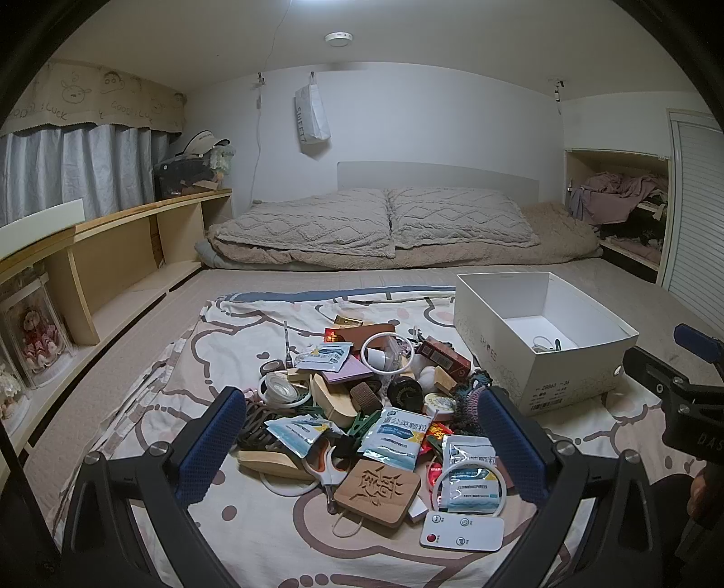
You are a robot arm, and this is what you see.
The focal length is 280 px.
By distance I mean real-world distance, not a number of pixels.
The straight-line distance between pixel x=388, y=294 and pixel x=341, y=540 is 21.4 in.
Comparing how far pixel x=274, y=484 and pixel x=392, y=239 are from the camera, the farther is pixel x=392, y=239.
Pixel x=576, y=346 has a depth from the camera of 17.2 in.
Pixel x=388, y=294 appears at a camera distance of 26.2 in.
